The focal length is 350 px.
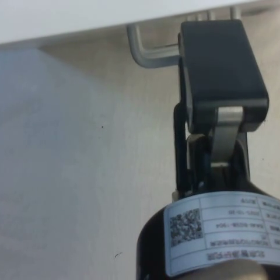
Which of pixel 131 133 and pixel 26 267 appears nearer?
pixel 131 133

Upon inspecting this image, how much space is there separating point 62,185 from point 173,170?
0.18 meters

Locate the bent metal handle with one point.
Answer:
(147, 52)

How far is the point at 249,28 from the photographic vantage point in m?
0.49

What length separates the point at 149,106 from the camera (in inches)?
20.69

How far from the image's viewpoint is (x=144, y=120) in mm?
532

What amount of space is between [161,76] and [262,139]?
18.1cm

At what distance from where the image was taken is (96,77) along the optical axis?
515mm

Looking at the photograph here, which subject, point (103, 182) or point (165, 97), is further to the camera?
point (103, 182)

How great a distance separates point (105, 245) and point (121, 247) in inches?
1.08

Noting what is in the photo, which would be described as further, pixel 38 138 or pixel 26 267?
pixel 26 267

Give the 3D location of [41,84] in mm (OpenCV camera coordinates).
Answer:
(-142, -80, 519)

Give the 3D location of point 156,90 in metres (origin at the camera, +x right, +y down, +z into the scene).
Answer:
(0.023, -0.072, 0.519)

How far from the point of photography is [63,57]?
1.667 ft

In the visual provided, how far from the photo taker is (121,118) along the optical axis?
1.743 feet

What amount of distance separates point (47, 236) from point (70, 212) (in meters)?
0.06

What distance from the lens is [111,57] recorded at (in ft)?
1.66

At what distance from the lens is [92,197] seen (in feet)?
1.86
